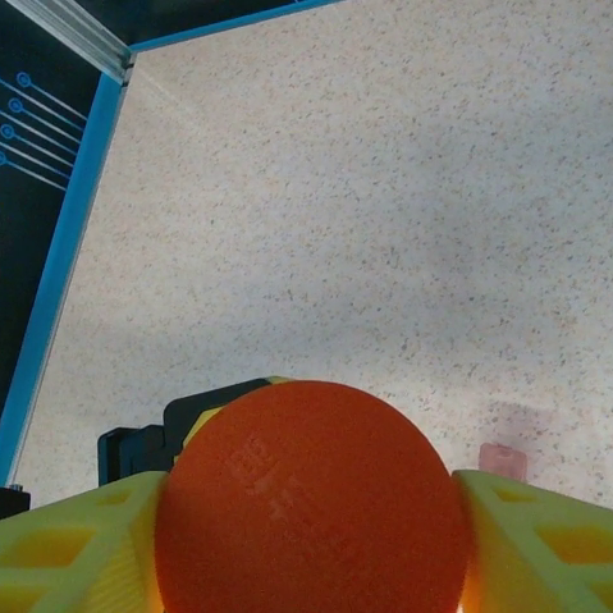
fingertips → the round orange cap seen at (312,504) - 0.01 m
